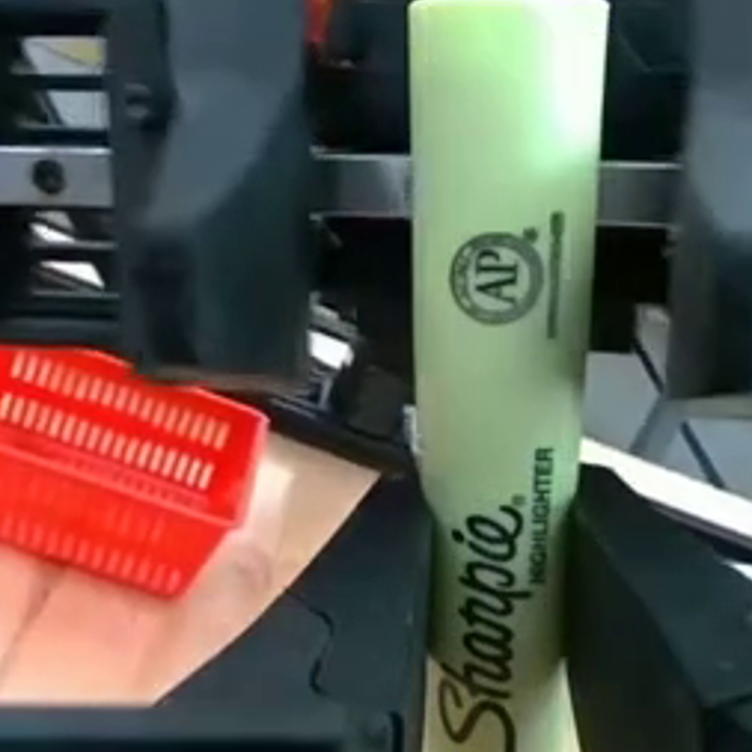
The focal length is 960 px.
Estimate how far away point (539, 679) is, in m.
0.10
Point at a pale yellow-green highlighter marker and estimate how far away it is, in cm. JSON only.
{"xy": [500, 432], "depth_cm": 9.0}
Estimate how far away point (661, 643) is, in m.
0.07
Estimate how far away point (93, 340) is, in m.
0.15
